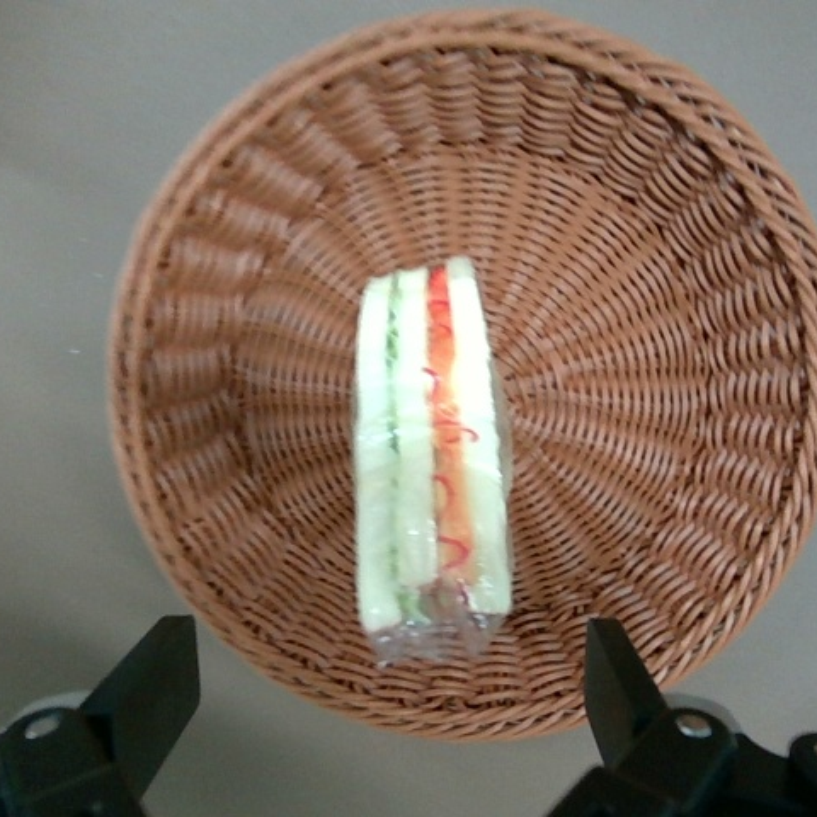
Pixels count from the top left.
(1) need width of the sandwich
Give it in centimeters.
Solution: 5.0
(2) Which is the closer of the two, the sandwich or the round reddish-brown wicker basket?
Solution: sandwich
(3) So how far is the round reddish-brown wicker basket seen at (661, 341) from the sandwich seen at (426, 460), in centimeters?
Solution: 13.4
